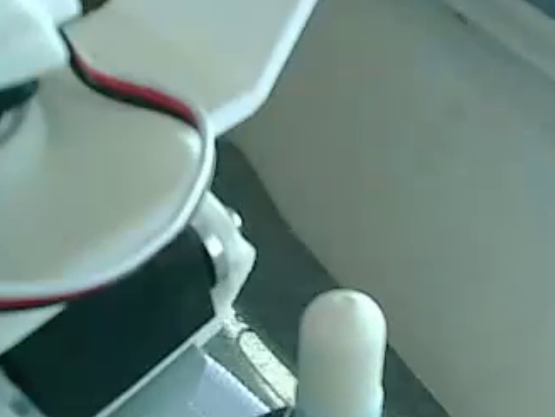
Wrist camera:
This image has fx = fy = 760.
Taking depth into account, the spot at (392, 318) and the pale blue-white cylindrical pen at pixel (339, 343) are 50.7 cm apart.
Taking depth into account, the spot at (545, 367) and the spot at (262, 350) are 19.3 cm apart.
Taking depth into account, the spot at (272, 189) and the spot at (311, 210) are 6.0 cm apart.
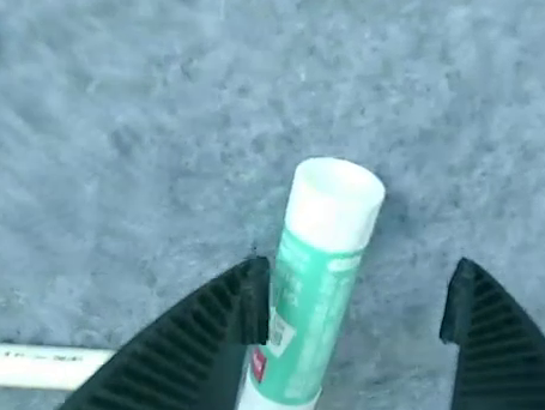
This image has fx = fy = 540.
Taking depth into account, the spot at (365, 140) and the green glue stick at pixel (313, 294) are 3.6 cm apart.
Taking depth into account, the spot at (182, 16) and the spot at (158, 345) are 6.4 cm apart.
Taking depth into account, the spot at (304, 361) and the spot at (374, 235) are 3.4 cm apart.
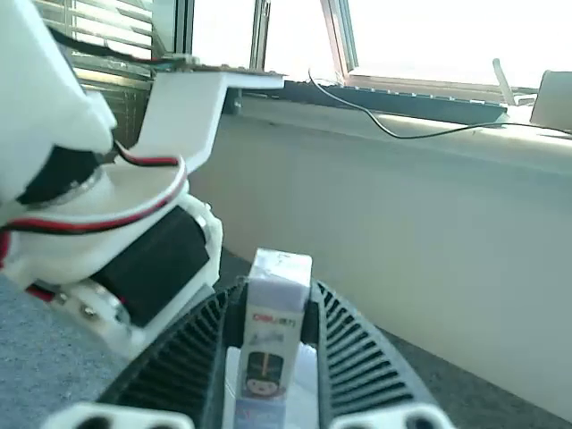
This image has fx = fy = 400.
Taking depth into account, the spot at (65, 129) and the small white block at pixel (272, 344) are 7.8 cm apart.
Taking depth into account, the spot at (504, 298) and the spot at (458, 221) are 9.1 cm apart.
Taking depth into account, the spot at (248, 129) and the spot at (32, 143) are 54.9 cm apart.
